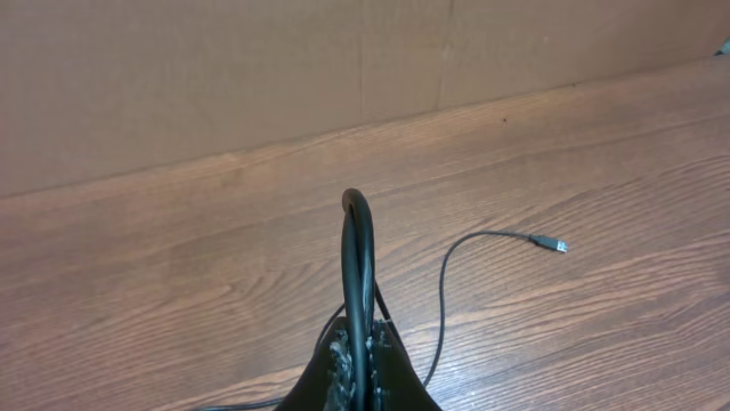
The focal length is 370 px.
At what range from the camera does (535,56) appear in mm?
666

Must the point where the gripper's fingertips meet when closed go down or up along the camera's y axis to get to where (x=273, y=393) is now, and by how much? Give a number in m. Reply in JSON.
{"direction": "down", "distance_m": 0.161}

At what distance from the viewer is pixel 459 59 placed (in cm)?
62.6

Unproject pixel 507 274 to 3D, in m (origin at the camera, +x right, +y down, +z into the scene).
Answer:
(0.179, 0.087, 0.472)

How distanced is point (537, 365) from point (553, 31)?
54.9 cm

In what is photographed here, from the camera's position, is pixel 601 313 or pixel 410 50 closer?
pixel 601 313

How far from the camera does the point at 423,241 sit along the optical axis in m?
0.506

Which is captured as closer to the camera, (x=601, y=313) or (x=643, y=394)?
(x=643, y=394)

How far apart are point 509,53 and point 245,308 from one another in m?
0.590

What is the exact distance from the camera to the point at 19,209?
1.807ft

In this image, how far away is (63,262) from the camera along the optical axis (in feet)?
1.610

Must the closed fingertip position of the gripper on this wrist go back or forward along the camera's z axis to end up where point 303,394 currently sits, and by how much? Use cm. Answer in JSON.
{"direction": "back", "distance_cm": 3.7}

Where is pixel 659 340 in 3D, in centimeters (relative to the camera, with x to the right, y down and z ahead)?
(33.2, 15.2, 41.5)

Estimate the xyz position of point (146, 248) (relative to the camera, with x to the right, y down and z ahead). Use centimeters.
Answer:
(-30.0, 5.8, 50.3)

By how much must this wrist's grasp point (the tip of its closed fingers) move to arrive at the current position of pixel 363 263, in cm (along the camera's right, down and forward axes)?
(0.0, -1.9, 0.2)

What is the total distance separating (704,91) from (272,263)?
87.6 cm

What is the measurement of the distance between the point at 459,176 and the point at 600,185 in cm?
21.6

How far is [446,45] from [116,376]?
24.82 inches

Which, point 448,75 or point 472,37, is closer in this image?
point 472,37

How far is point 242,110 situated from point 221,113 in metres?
0.031

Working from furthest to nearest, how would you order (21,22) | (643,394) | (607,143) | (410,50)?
(607,143)
(410,50)
(21,22)
(643,394)

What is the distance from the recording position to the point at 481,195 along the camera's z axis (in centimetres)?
55.6

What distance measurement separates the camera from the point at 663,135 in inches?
25.25

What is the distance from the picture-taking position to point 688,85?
738 mm

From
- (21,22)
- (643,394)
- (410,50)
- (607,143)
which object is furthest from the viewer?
(607,143)

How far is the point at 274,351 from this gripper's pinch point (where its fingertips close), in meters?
0.358

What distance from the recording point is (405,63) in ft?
1.977
